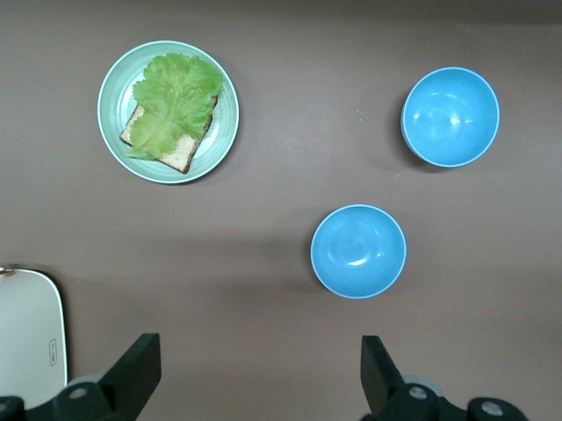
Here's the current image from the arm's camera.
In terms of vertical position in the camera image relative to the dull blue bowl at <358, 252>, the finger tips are further down.
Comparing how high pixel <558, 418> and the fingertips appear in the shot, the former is lower.
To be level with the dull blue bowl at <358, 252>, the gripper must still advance 35 cm.
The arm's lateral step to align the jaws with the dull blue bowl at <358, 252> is 12 cm right.
